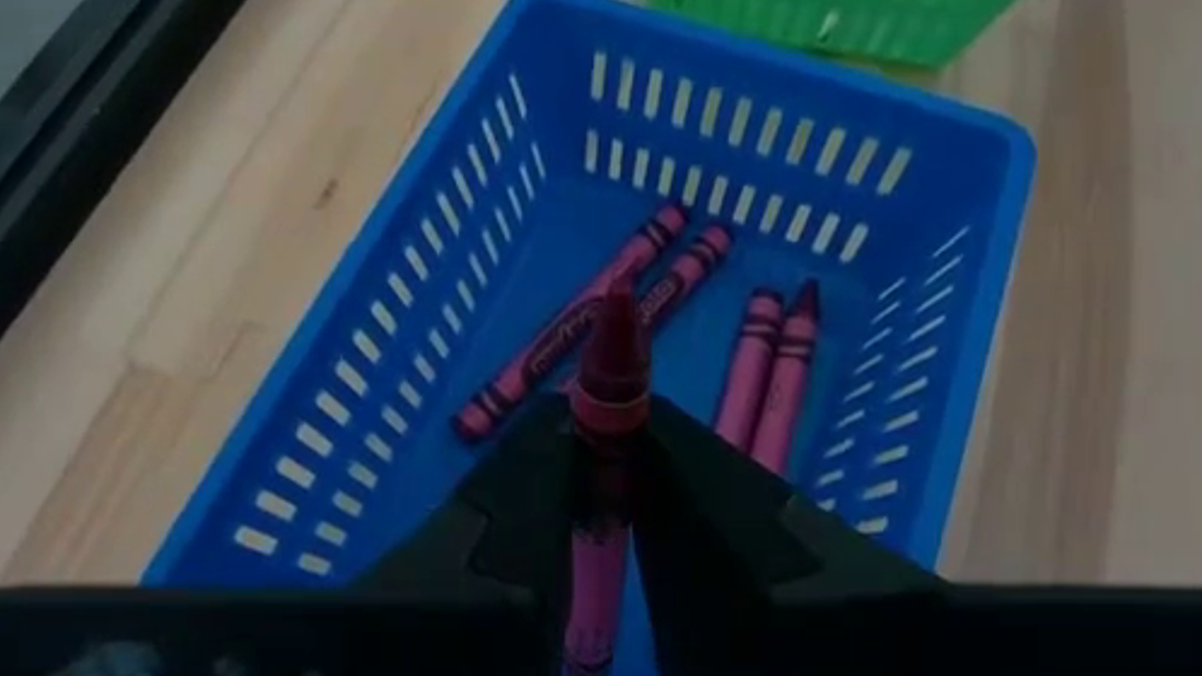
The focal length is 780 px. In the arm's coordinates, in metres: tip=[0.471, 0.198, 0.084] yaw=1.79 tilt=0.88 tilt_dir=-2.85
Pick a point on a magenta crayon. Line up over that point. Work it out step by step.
Magenta crayon: pixel (599, 457)
Going straight down, the gripper lands at: (613, 432)
Error right in the image ~ -0.002 m
Error up in the image ~ -0.008 m
Image right, in the arm's axes = (cos(yaw), sin(yaw)) = (cos(1.79), sin(1.79)) = (-0.217, 0.976)
Image up, in the arm's axes = (-sin(yaw), cos(yaw)) = (-0.976, -0.217)
Move = error right * image right + error up * image up = -0.002 * (-0.217, 0.976) + (-0.008) * (-0.976, -0.217) = (0.008, 0.000) m
Goal = tip + move = (0.471, 0.198) + (0.008, 0.000) = (0.479, 0.198) m
Distance to move = sqrt(0.008**2 + 0.000**2) = 0.008 m
Lined up already (within 0.02 m)? 0.008 < 0.02, so yes
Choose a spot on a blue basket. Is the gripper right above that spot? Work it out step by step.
Blue basket: pixel (947, 158)
Going straight down, the gripper lands at: (613, 432)
Error right in the image ~ 0.071 m
Error up in the image ~ 0.066 m
Image right, in the arm's axes = (cos(yaw), sin(yaw)) = (cos(1.79), sin(1.79)) = (-0.217, 0.976)
Image up, in the arm's axes = (-sin(yaw), cos(yaw)) = (-0.976, -0.217)
Move = error right * image right + error up * image up = 0.071 * (-0.217, 0.976) + 0.066 * (-0.976, -0.217) = (-0.080, 0.055) m
Goal = tip + move = (0.471, 0.198) + (-0.080, 0.055) = (0.391, 0.253) m
Distance to move = sqrt((-0.080)**2 + 0.055**2) = 0.097 m
Lined up (within 0.02 m)? 0.097 >= 0.02, so no
